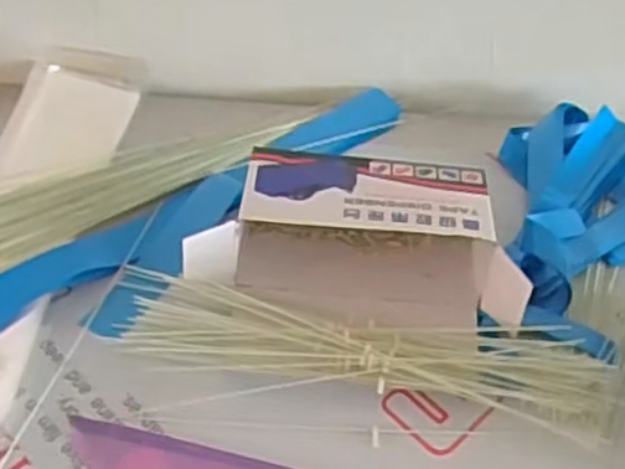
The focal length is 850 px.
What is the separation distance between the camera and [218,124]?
35.18 inches

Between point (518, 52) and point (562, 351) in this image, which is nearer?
point (562, 351)

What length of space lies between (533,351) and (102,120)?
1.558 ft

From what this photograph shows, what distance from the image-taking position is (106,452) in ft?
2.016

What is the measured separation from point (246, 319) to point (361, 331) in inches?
3.72

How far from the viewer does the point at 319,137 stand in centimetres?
87.3

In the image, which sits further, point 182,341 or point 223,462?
point 182,341

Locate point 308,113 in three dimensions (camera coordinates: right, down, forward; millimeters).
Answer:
(-5, -129, 905)

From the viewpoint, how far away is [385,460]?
0.620 m

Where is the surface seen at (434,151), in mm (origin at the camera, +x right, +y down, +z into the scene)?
(129, -87, 887)

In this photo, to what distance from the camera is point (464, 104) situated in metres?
0.930

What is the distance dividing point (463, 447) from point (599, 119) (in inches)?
17.03

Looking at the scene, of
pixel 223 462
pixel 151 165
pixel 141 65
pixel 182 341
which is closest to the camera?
pixel 223 462

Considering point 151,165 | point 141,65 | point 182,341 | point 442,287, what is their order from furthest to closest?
point 141,65
point 151,165
point 442,287
point 182,341

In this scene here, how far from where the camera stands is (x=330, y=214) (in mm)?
688

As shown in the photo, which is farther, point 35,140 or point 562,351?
point 35,140

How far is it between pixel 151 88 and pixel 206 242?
0.297m

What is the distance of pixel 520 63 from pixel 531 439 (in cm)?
43.9

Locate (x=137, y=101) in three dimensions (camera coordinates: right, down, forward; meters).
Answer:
(-0.181, -0.138, 0.884)

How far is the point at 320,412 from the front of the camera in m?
0.648

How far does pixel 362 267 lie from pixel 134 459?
26.4 cm

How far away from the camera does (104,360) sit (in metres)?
0.667

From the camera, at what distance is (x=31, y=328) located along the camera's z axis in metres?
0.677
